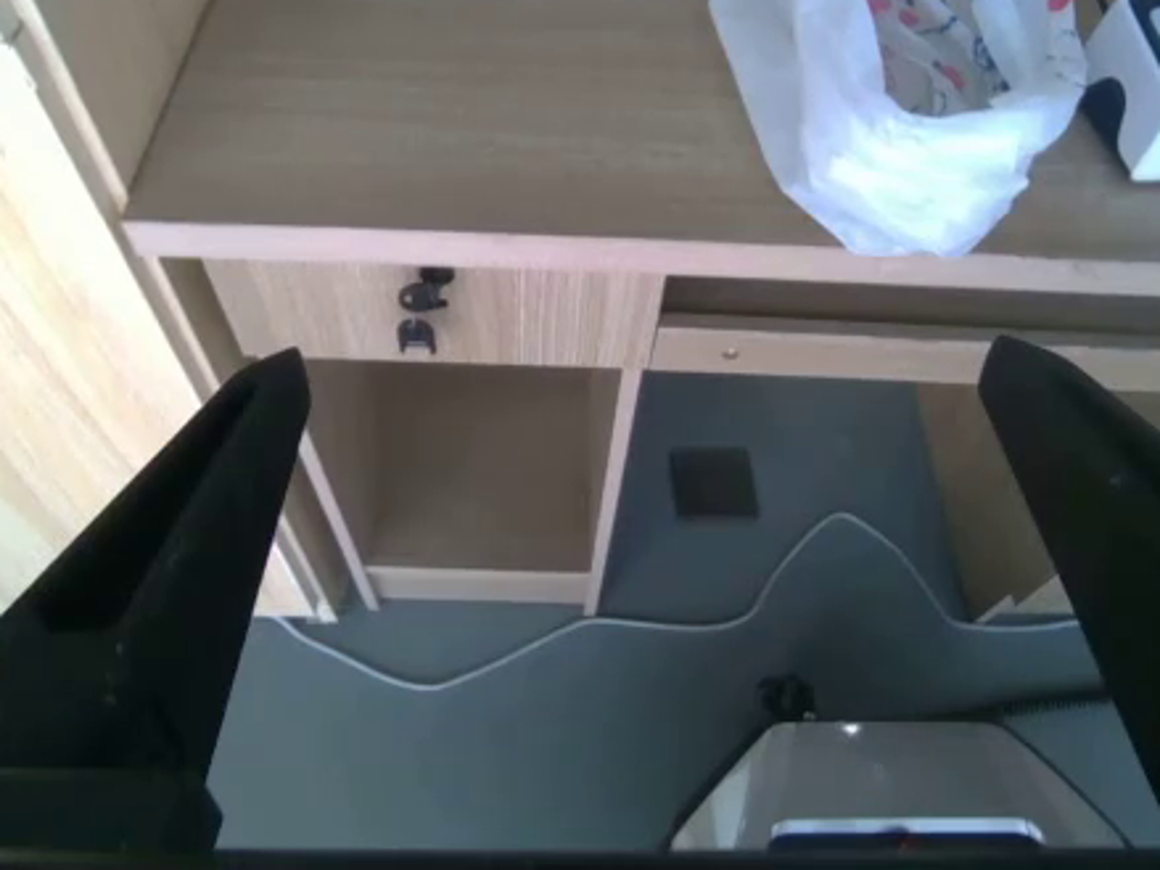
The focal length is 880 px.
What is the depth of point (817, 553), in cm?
108.0
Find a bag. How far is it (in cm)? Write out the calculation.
Location: (844, 54)
Opposite edges: (741, 87), (1082, 87)
Apparent size = 1082 - 741 = 341 px
True size ≈ 17.3 cm
Distance = focal length × true size / apparent size = 880 × 17.3 / 341 = 44.6 cm
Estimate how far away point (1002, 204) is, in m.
0.441
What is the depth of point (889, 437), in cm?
117.9
